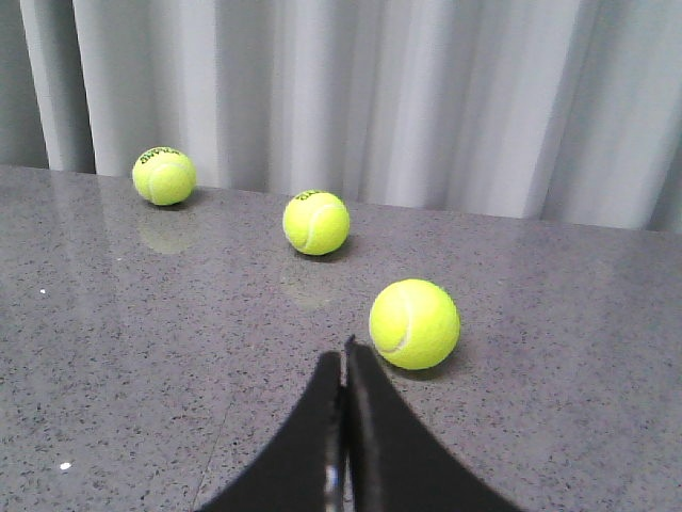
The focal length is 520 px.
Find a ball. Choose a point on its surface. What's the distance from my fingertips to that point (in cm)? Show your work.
Where the fingertips would meet: pixel (351, 387), depth: about 11.7 cm
Ball: pixel (412, 315), depth: about 37.0 cm
Ahead = object depth - fingertip depth = 37.0 - 11.7 = 25.3 cm
Right of the fingertips: about 5.0 cm
Down from the fingertips: about 1.8 cm
Straight-line distance = sqrt(ahead^2 + right^2 + down^2) = sqrt(25.3^2 + 5.0^2 + 1.8^2) = 25.9 cm
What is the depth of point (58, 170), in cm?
69.4
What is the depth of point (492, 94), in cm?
63.6
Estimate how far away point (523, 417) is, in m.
0.367
